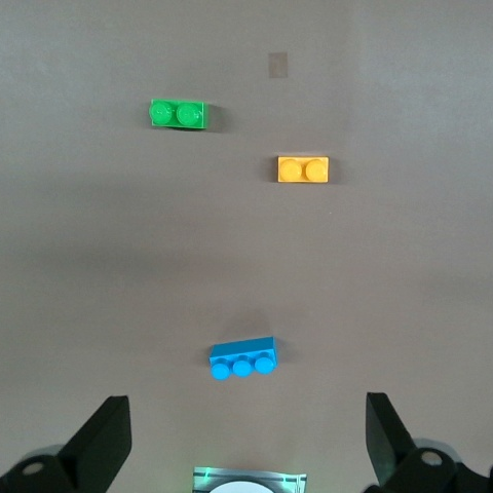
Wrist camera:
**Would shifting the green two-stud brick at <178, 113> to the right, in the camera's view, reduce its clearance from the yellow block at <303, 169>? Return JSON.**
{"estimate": "yes"}

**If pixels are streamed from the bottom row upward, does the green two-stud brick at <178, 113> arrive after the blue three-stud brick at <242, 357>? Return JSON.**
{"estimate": "yes"}

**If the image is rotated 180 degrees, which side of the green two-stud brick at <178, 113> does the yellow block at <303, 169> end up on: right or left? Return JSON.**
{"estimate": "left"}

